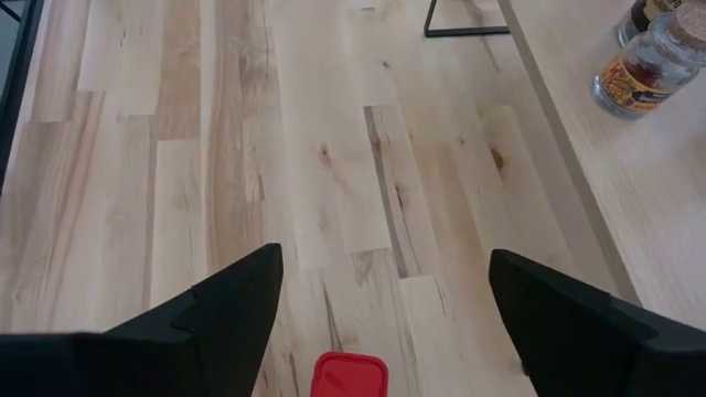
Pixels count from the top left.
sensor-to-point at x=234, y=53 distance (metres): 0.425
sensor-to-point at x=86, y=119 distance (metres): 0.378
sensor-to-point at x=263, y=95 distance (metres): 0.404
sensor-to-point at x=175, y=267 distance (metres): 0.325
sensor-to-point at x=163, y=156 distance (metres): 0.367
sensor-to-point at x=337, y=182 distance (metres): 0.368
